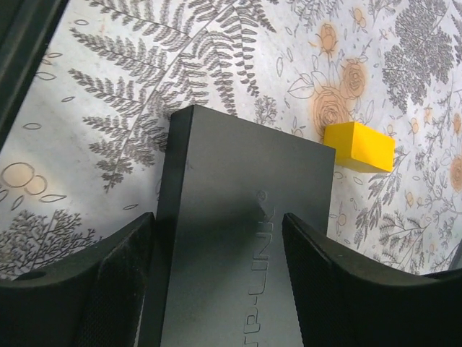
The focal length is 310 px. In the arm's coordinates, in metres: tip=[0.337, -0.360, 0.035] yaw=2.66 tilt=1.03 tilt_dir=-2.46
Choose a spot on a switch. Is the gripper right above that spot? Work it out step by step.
Switch: pixel (242, 188)
Going straight down, the gripper lands at: (220, 215)
Error right in the picture ≈ 0.006 m
Error up in the picture ≈ 0.014 m
Picture right, in the arm's axes = (cos(yaw), sin(yaw)) = (cos(2.66), sin(2.66)) = (-0.886, 0.463)
Picture up, in the arm's axes = (-sin(yaw), cos(yaw)) = (-0.463, -0.886)
Move = error right * picture right + error up * picture up = 0.006 * (-0.886, 0.463) + 0.014 * (-0.463, -0.886) = (-0.012, -0.010) m
New position = tip + move = (0.337, -0.360) + (-0.012, -0.010) = (0.325, -0.370) m
Length of the move = sqrt((-0.012)^2 + (-0.010)^2) = 0.016 m
Lined up (within 0.02 m)? 0.016 < 0.02, so yes
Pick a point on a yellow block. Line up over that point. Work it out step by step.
Yellow block: pixel (359, 144)
Going straight down, the gripper lands at: (220, 215)
Error right in the picture ≈ 0.105 m
Error up in the picture ≈ 0.043 m
Picture right, in the arm's axes = (cos(yaw), sin(yaw)) = (cos(2.66), sin(2.66)) = (-0.886, 0.463)
Picture up, in the arm's axes = (-sin(yaw), cos(yaw)) = (-0.463, -0.886)
Move = error right * picture right + error up * picture up = 0.105 * (-0.886, 0.463) + 0.043 * (-0.463, -0.886) = (-0.113, 0.011) m
New position = tip + move = (0.337, -0.360) + (-0.113, 0.011) = (0.224, -0.349) m
Length of the move = sqrt((-0.113)^2 + 0.011^2) = 0.114 m
Already lined up (within 0.02 m)? 0.114 >= 0.02, so no
